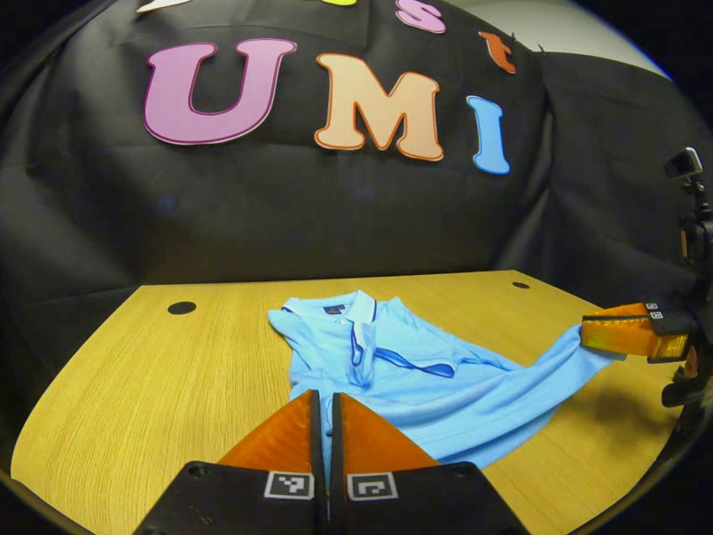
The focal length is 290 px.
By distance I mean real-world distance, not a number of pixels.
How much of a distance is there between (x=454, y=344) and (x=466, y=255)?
444mm

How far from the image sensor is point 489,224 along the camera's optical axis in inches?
28.95

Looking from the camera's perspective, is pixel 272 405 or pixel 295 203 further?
pixel 295 203

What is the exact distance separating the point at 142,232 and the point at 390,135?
0.595 metres

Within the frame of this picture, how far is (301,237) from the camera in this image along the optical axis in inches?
23.33

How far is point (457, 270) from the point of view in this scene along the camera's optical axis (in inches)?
29.39

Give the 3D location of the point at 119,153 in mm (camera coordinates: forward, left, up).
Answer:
(385, 478, 284)

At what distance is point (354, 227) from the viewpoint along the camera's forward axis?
2.044 feet

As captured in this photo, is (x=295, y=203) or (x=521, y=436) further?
(x=295, y=203)

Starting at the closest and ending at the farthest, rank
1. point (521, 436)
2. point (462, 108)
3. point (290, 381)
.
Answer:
1. point (521, 436)
2. point (290, 381)
3. point (462, 108)

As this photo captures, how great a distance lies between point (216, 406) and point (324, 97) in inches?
25.53

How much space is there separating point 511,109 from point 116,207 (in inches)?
42.90

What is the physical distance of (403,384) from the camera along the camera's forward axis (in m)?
0.281

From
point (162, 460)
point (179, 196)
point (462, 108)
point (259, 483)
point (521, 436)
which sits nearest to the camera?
point (259, 483)

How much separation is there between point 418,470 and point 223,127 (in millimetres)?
622

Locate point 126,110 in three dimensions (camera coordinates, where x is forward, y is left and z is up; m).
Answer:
(0.353, 0.465, 0.393)

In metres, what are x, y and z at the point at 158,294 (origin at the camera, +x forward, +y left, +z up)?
(0.471, 0.399, -0.056)

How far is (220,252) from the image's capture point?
0.543 m

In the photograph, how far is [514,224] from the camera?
76.8 centimetres

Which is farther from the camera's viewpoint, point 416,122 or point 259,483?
point 416,122

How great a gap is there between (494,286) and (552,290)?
0.637 ft

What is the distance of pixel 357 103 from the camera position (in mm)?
537

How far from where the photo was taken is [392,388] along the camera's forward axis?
276 mm
